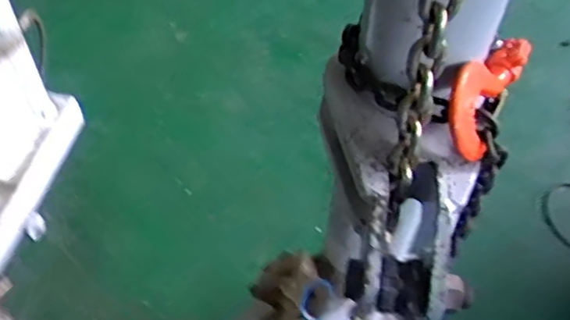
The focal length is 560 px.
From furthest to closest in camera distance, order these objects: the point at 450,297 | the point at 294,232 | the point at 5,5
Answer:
the point at 294,232, the point at 5,5, the point at 450,297

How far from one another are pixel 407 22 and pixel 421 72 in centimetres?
5.7

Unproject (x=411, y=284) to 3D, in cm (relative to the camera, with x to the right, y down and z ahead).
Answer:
(12.1, 11.9, 53.3)

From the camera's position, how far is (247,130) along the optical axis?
1805 millimetres

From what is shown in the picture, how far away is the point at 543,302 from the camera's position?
1693 millimetres

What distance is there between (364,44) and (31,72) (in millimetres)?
1070

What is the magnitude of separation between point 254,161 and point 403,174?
47.65 inches

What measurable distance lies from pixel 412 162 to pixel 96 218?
1.520m

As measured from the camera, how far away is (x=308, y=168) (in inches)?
64.93

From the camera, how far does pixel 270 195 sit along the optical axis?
1791 mm

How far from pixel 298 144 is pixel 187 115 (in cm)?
42.5

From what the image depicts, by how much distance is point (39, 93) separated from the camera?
1.442 meters

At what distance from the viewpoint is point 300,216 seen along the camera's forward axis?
1.774 m

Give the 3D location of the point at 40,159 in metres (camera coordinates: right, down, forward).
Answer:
(-0.648, -0.001, 1.486)

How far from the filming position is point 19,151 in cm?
141.9

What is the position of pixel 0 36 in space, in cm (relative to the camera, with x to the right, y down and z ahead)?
(-64.8, -28.2, 127.4)

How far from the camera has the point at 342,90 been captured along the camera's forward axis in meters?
0.628

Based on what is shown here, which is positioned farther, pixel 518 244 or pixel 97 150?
pixel 97 150

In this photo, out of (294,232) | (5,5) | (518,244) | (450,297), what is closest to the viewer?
(450,297)

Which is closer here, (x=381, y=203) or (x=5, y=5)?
(x=381, y=203)

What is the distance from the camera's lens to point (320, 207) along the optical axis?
170.4cm

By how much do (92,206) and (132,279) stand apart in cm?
28.8
